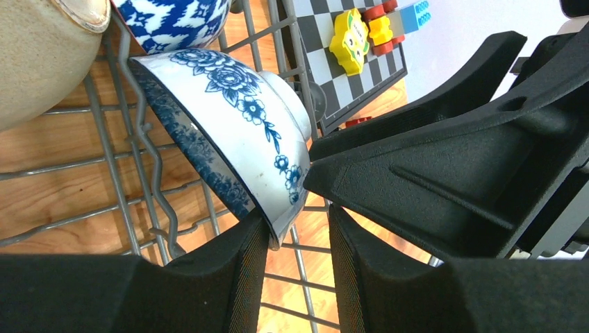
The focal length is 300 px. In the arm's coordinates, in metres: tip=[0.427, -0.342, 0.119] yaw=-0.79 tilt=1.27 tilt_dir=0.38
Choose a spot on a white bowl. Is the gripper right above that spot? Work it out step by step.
White bowl: pixel (230, 109)
Where the gripper would land: (298, 206)
Offset right in the image ≈ -0.051 m
Offset up in the image ≈ 0.032 m
Image right, in the arm's axes = (cos(yaw), sin(yaw)) = (cos(-0.79), sin(-0.79)) = (0.704, -0.710)
Image up, in the arm's axes = (-sin(yaw), cos(yaw)) = (0.710, 0.704)
Move = offset right · image right + offset up · image up = -0.051 · (0.704, -0.710) + 0.032 · (0.710, 0.704) = (-0.013, 0.059) m
Target = tip + move = (0.427, -0.342) + (-0.013, 0.059) = (0.414, -0.283) m
Distance to move = √((-0.013)² + 0.059²) = 0.060 m
Lined up (within 0.02 m)? 0.060 ≥ 0.02, so no
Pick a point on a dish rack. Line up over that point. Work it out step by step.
Dish rack: pixel (164, 243)
Where the gripper would land: (298, 206)
Offset right in the image ≈ -0.015 m
Offset up in the image ≈ -0.022 m
Image right, in the arm's axes = (cos(yaw), sin(yaw)) = (cos(-0.79), sin(-0.79)) = (0.704, -0.710)
Image up, in the arm's axes = (-sin(yaw), cos(yaw)) = (0.710, 0.704)
Move = offset right · image right + offset up · image up = -0.015 · (0.704, -0.710) + (-0.022) · (0.710, 0.704) = (-0.026, -0.005) m
Target = tip + move = (0.427, -0.342) + (-0.026, -0.005) = (0.401, -0.347) m
Distance to move = √((-0.026)² + (-0.005)²) = 0.026 m
Lined up already (within 0.02 m)? 0.026 ≥ 0.02, so no
